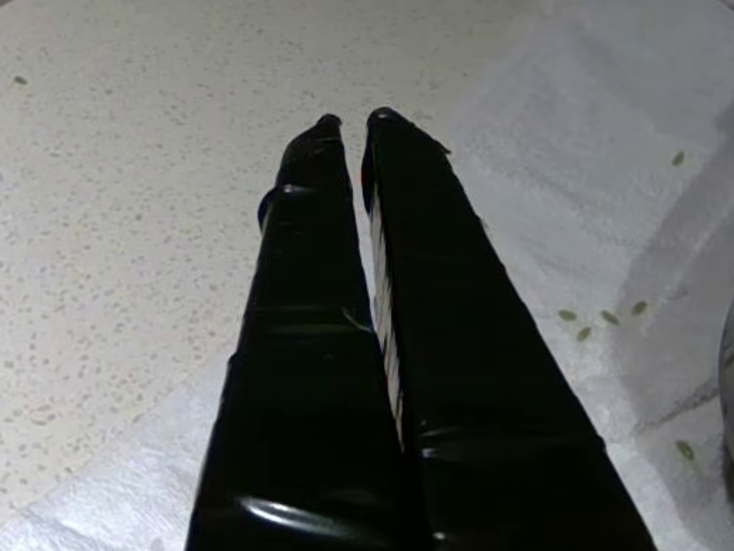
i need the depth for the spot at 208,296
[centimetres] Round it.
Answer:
41 centimetres
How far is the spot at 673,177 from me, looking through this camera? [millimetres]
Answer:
470 millimetres
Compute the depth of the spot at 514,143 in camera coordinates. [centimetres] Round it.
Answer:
49 centimetres
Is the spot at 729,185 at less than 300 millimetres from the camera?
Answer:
no
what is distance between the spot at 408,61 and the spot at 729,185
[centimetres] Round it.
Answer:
19 centimetres
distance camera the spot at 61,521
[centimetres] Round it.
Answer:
34 centimetres
